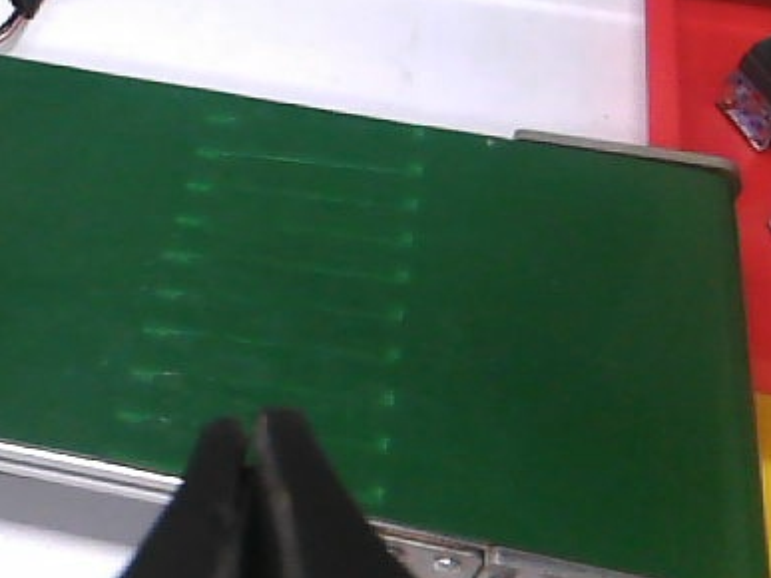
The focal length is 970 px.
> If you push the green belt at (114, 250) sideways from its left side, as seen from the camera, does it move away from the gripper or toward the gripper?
toward the gripper
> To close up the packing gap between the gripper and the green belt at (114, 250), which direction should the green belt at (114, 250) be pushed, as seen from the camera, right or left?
right
